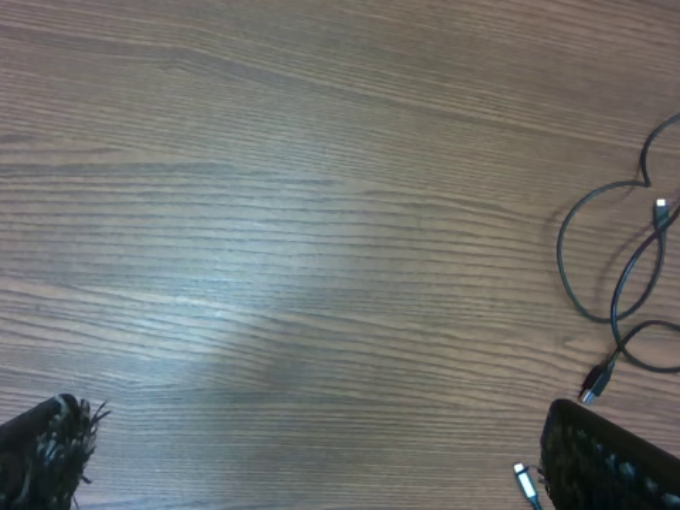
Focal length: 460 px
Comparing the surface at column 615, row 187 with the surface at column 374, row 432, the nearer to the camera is the surface at column 374, row 432.
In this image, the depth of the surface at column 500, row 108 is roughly 467 mm.
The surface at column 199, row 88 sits 407 mm from the camera.
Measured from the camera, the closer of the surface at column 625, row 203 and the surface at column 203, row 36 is the surface at column 203, row 36.
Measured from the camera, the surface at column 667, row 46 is 519 mm away.
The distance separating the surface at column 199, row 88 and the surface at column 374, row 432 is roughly 344 mm.
